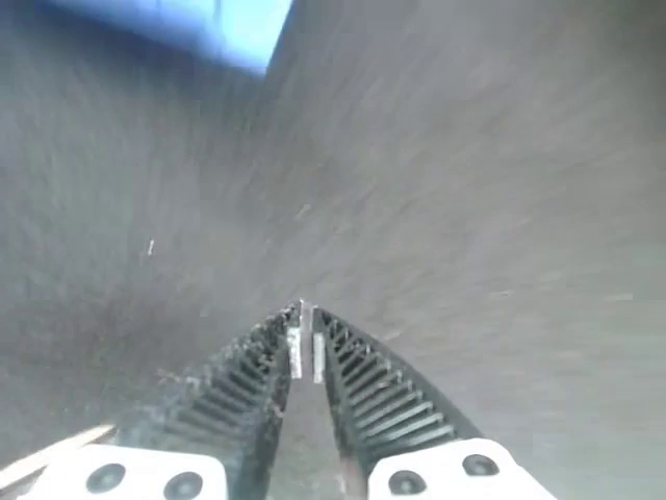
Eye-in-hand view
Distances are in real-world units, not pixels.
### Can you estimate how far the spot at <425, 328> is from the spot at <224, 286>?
around 7.0 centimetres

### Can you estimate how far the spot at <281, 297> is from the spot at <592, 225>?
around 10.3 centimetres

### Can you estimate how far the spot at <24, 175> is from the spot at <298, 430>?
around 12.4 centimetres

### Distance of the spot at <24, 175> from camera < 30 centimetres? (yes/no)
yes

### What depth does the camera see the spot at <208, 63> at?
around 13.3 centimetres

